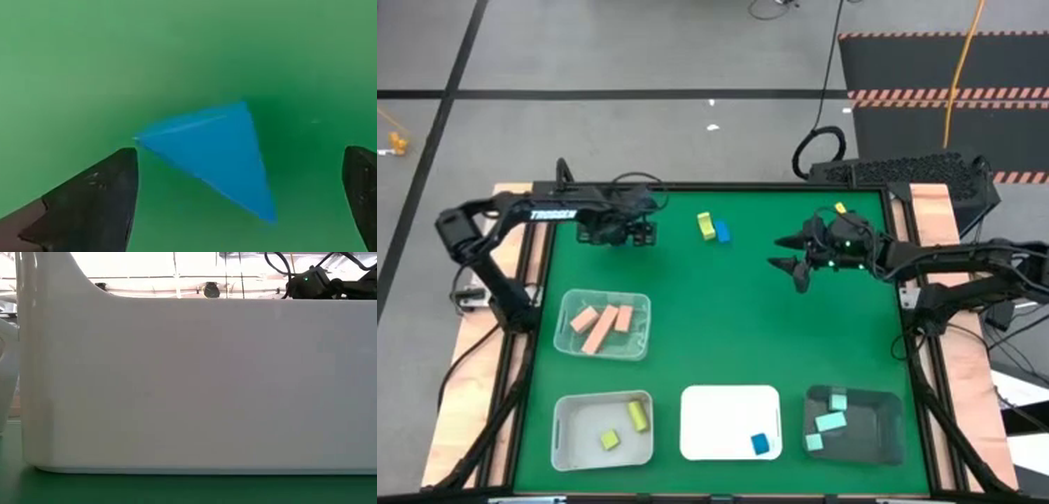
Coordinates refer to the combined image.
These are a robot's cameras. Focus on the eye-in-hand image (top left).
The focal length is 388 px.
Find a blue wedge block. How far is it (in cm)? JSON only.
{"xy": [214, 155], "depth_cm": 10.3}
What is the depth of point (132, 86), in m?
0.122
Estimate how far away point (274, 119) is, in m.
0.120
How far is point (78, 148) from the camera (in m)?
0.125
